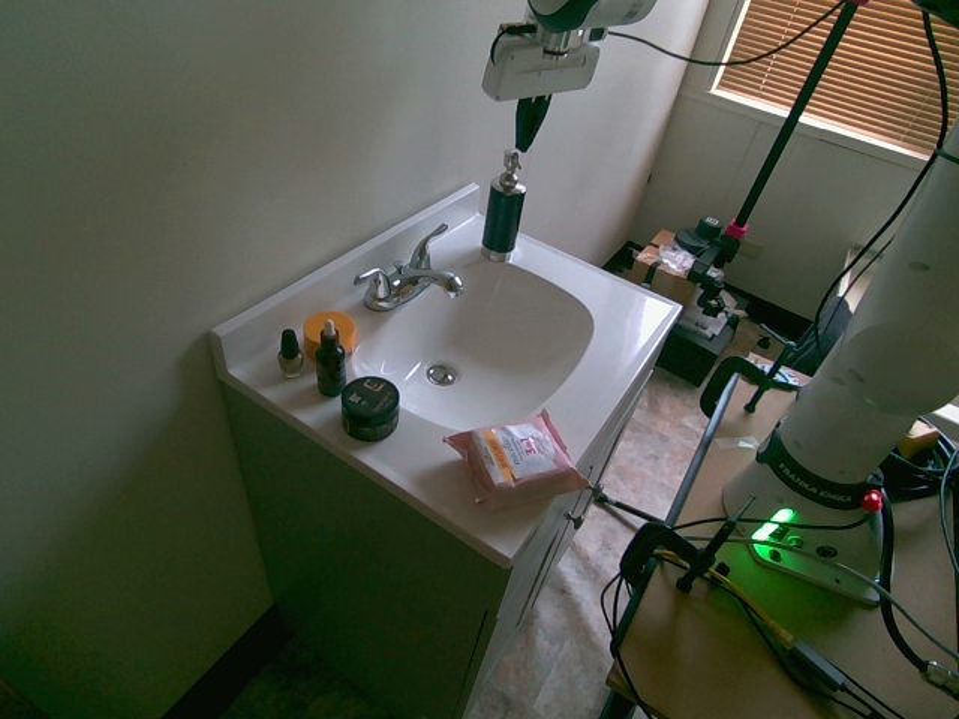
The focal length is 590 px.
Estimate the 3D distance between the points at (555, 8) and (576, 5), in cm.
2.6
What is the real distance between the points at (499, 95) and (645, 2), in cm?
22.0
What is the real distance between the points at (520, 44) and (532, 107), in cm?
11.0
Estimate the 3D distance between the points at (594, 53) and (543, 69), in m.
0.10
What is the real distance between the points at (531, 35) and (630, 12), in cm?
14.9
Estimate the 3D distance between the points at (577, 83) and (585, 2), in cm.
27.1
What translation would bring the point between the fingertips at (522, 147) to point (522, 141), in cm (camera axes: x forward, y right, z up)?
-1.9, -0.1, 0.3
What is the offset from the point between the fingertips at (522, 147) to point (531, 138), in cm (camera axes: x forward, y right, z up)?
-1.9, 1.3, 0.8
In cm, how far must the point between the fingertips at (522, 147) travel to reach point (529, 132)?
3.5
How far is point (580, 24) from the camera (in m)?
0.70
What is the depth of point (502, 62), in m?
0.81
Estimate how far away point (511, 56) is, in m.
0.81
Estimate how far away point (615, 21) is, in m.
0.73
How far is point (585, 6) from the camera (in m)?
0.66
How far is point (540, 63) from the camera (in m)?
0.86
